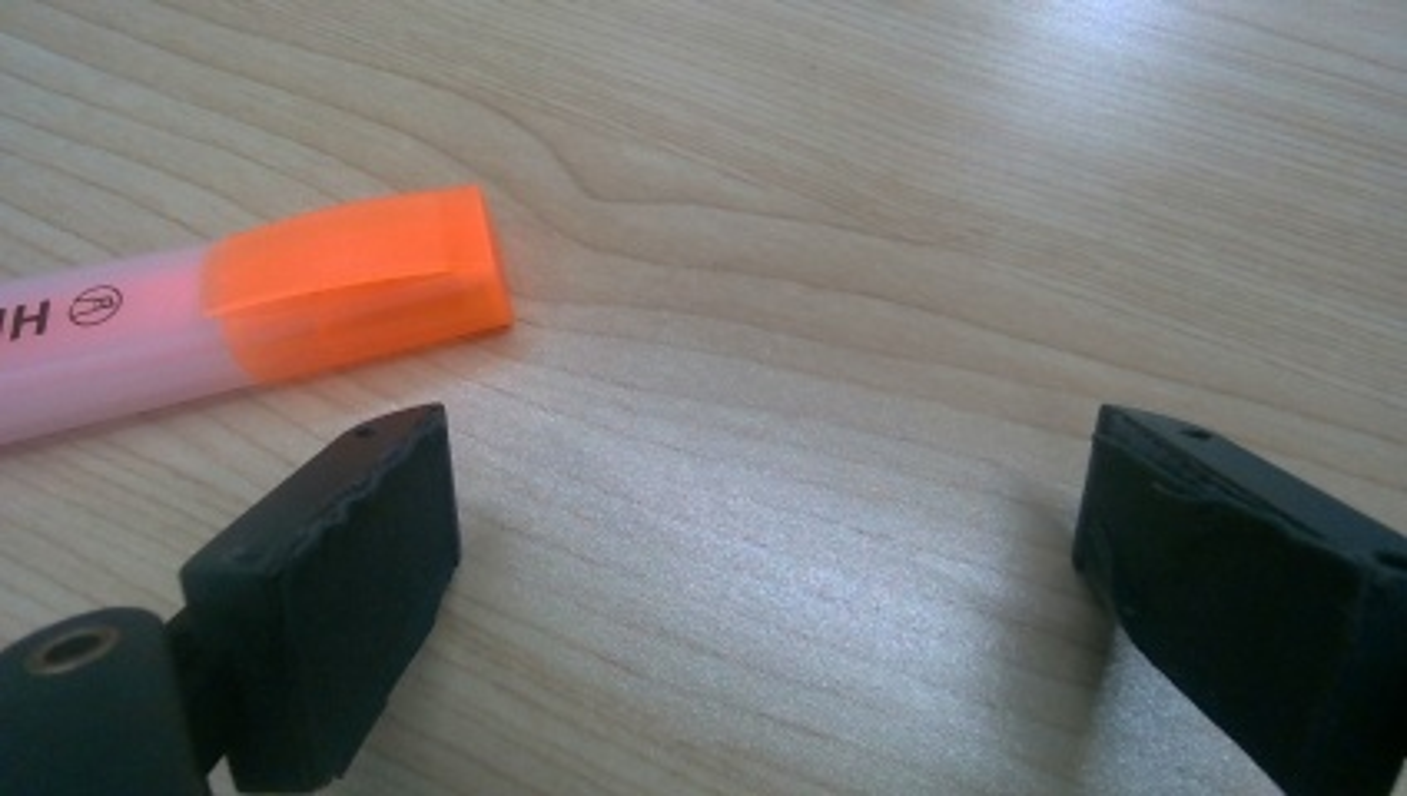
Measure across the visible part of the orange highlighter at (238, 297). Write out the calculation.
True span: about 2.2 cm
Endpoints: (226, 241), (258, 384)
Span in pixels = sqrt((258 - 226)^2 + (384 - 241)^2) = 147 px
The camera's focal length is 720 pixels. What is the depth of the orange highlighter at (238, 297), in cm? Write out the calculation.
Distance = focal length * true span / span in pixels = 720 * 2.2 / 147 = 10.8 cm
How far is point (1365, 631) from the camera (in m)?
0.055
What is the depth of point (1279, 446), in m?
0.111
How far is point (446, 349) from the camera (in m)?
0.118
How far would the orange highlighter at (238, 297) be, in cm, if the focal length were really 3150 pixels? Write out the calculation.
Distance = focal length * true span / span in pixels = 3150 * 2.2 / 147 = 47.1 cm
